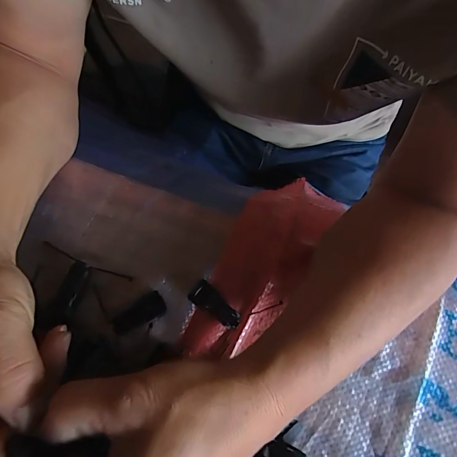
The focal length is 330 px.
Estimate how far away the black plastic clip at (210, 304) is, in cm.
28.3
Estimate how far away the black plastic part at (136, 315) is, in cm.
27.8
